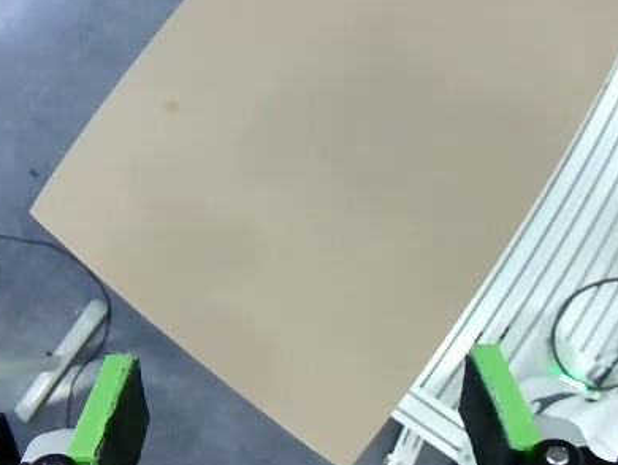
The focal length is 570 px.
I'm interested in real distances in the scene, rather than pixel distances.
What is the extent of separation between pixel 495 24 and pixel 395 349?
47.4 cm

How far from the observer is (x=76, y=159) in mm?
820

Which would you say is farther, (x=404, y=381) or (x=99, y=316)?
(x=99, y=316)

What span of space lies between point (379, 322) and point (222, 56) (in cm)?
43.8

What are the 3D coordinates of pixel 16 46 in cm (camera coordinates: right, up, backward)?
(-111.0, 69.3, -191.3)

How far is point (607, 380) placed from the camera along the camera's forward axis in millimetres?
782

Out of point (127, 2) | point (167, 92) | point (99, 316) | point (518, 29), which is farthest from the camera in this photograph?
point (127, 2)

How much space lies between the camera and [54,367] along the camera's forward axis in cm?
162.2

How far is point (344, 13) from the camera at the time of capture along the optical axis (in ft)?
2.60

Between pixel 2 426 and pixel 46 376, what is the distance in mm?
281

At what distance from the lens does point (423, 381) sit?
839mm

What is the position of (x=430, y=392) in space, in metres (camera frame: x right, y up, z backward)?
(0.183, -0.243, -0.836)

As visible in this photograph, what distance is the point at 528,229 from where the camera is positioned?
0.85 m

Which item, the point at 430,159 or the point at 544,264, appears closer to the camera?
the point at 430,159

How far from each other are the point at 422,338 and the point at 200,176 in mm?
369

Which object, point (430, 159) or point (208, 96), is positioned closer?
point (430, 159)

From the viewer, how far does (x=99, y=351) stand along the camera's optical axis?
1717 mm

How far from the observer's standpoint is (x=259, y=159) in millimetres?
778

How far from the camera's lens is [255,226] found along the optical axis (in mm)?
765

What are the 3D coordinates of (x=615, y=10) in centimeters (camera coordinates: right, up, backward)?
(46.4, 32.9, -73.8)

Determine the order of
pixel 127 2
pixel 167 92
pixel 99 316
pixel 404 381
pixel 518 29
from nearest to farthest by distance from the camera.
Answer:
pixel 404 381
pixel 518 29
pixel 167 92
pixel 99 316
pixel 127 2

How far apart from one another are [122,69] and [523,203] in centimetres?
152.6

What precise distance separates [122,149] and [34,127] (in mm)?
1271
